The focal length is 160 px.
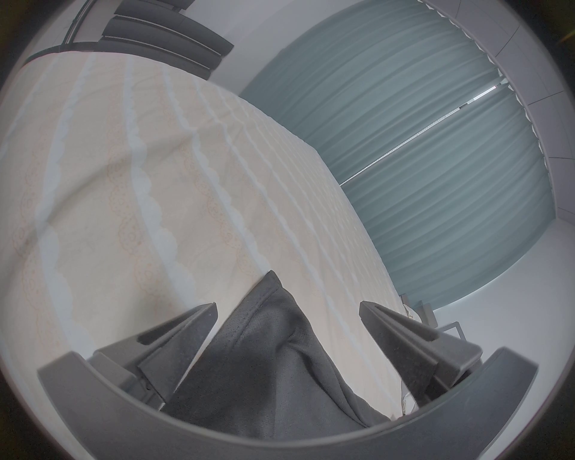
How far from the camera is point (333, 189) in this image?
29.39 inches

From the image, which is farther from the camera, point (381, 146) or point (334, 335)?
point (381, 146)

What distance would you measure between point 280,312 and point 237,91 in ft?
8.049

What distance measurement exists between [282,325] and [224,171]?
0.598 feet

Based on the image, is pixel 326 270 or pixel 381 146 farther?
pixel 381 146

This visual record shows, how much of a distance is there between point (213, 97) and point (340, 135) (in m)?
1.325

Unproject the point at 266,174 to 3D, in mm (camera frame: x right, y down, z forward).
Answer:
(-36, -98, 260)

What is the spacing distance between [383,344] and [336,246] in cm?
30.5

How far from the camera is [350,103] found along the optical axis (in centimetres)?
112.6

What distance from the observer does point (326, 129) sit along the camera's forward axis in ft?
4.211

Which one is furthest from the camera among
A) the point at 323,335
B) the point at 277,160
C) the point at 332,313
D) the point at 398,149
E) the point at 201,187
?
the point at 398,149

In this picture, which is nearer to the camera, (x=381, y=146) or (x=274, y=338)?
(x=274, y=338)

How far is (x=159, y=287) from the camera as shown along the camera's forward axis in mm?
77

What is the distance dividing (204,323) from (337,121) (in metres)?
1.654

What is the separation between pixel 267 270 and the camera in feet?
0.516

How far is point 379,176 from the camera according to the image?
3.905ft

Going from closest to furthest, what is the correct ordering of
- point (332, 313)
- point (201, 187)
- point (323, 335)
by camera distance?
1. point (201, 187)
2. point (323, 335)
3. point (332, 313)

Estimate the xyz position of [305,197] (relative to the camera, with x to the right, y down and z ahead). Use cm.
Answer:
(4.2, -7.6, 35.4)

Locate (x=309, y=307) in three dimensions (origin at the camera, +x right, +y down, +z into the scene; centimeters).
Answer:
(2.8, 9.5, 17.8)

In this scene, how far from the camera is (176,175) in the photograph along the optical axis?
0.122 metres

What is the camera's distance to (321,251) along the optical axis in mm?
280

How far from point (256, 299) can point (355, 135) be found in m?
1.548

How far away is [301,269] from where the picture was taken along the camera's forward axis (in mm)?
206
